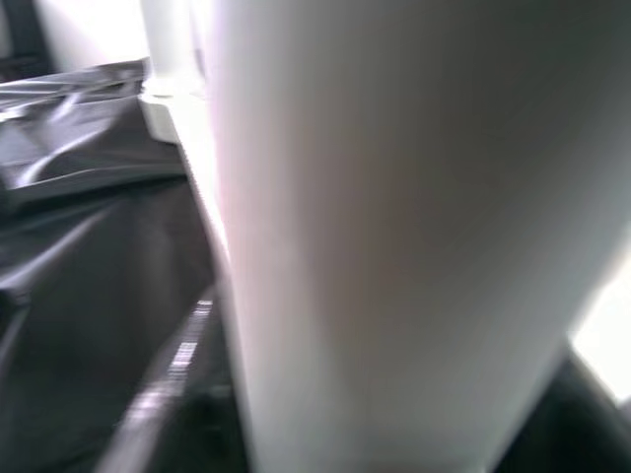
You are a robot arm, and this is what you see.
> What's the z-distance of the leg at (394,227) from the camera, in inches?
2in.
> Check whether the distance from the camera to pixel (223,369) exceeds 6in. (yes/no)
No.
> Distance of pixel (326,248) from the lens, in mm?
52mm.
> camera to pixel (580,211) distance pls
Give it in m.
0.05m.
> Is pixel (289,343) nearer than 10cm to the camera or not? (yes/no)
Yes.
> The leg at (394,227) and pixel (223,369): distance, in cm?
4cm.
